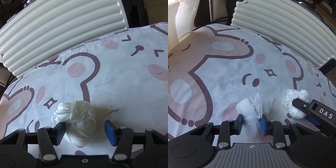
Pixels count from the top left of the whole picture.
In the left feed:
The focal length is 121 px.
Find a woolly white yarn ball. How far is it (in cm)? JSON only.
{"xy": [78, 119], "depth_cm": 12.9}
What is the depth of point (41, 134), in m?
0.083
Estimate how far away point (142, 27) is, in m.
0.253
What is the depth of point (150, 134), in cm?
7.8
